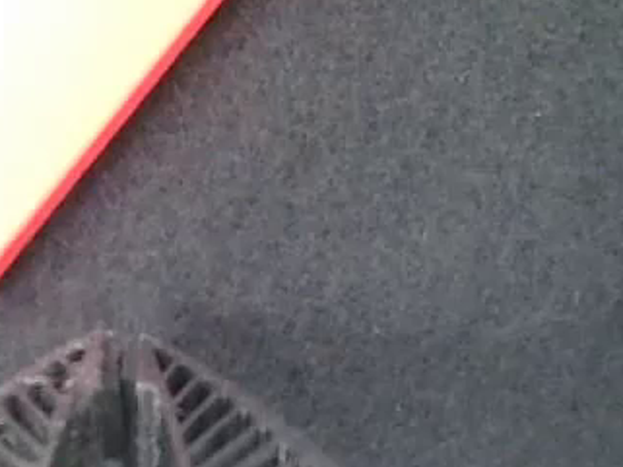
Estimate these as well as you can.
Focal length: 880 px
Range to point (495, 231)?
14.4 centimeters
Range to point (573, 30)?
14.6 centimeters
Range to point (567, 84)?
14.6 centimeters
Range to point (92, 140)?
12.8 centimeters
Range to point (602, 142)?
14.6 centimeters
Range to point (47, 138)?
12.7 centimeters
